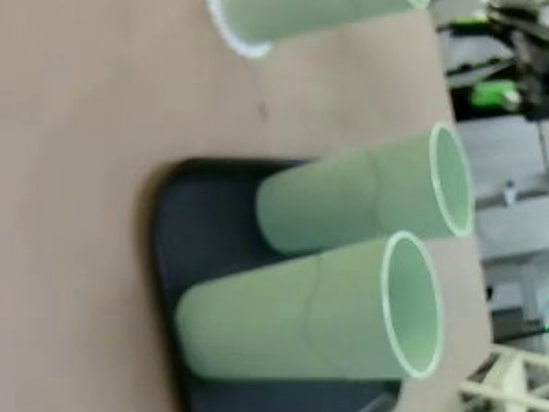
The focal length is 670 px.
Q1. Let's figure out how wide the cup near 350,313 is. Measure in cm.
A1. It's about 7.3 cm across.

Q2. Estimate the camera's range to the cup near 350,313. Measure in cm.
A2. The depth is 36.5 cm.

